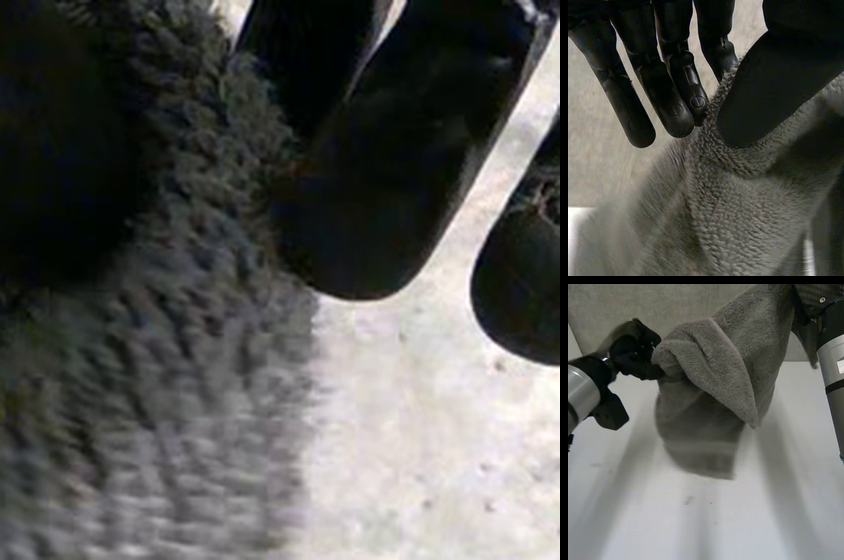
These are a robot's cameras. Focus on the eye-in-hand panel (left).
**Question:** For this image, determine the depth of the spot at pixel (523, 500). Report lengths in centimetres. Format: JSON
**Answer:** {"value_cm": 75.1}

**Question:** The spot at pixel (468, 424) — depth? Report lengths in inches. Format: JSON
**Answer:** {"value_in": 30.4}

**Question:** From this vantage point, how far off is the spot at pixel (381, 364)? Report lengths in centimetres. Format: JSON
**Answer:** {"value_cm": 78.2}

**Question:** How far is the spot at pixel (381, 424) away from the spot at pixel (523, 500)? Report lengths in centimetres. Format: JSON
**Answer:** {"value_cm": 11.2}

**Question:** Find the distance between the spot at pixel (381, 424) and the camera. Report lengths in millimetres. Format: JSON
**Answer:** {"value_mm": 755}

